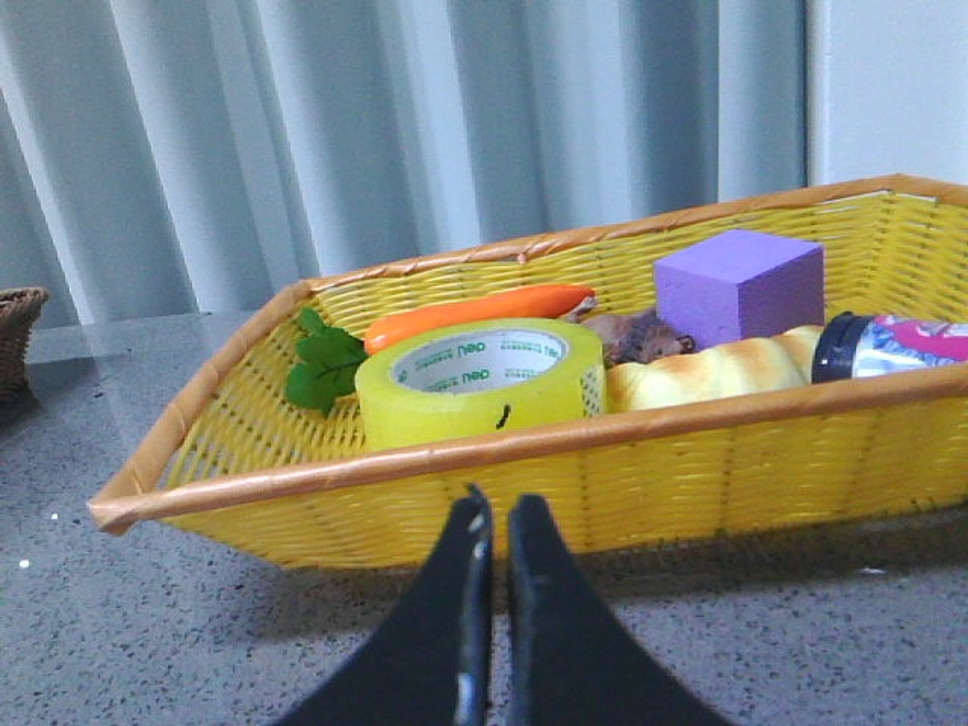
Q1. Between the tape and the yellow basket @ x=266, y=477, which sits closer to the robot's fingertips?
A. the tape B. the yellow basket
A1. B

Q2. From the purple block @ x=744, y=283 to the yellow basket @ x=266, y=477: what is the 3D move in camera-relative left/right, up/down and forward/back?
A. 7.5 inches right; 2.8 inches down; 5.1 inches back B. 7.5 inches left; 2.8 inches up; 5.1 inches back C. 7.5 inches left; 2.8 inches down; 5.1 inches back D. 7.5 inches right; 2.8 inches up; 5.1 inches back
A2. C

